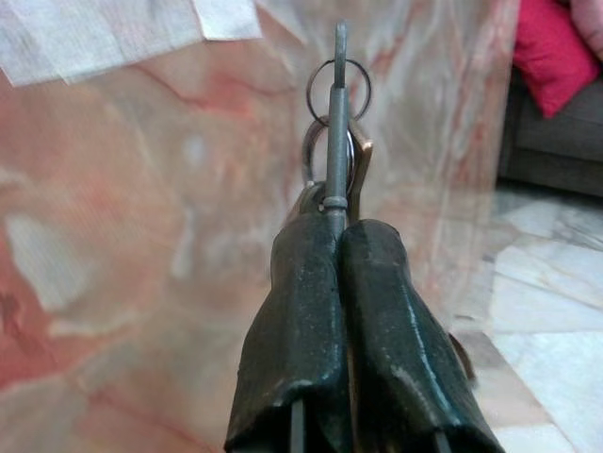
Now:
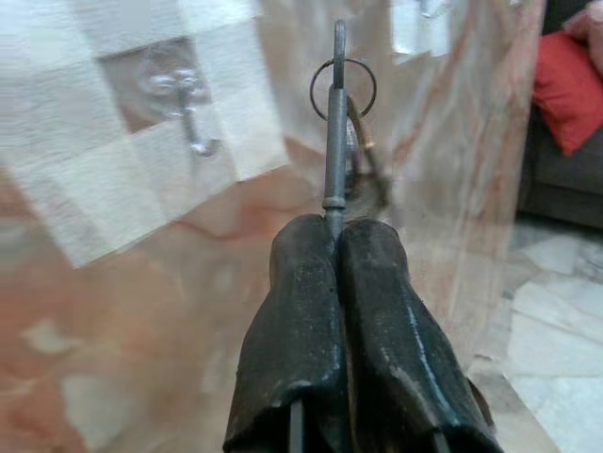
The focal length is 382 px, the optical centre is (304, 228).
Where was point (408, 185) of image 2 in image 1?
[389, 102]
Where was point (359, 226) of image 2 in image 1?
on the gripper
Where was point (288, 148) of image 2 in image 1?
[261, 18]
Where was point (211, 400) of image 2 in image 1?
[183, 287]
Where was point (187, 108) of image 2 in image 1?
out of view
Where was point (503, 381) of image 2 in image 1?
[485, 339]
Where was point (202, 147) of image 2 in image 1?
out of view
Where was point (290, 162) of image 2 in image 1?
[264, 36]
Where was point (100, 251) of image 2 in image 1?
[44, 73]
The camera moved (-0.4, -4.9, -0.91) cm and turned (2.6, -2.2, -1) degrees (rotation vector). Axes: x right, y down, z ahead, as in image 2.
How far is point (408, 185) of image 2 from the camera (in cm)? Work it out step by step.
Same point in image 1: (389, 102)
Lens distortion: small
With the camera's turn undone = (389, 102) rotated by (-2.6, 2.2, 1) degrees = (405, 121)
Shift in y = 121 - 185 = -64 px
Pixels from centre = 121 - 228 = -107 px
Depth = (focal length * move down - pixels from centre * move ahead) / shift = (382 * (-4.9) - (-107) * (-0.91)) / (-64) = (-1871.8 - 97.37) / (-64) = -1969.17 / (-64) = 30.8 cm
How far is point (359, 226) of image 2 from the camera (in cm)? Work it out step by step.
Same point in image 1: it moves with the camera, so can't triangulate
Depth: about 9.4 cm
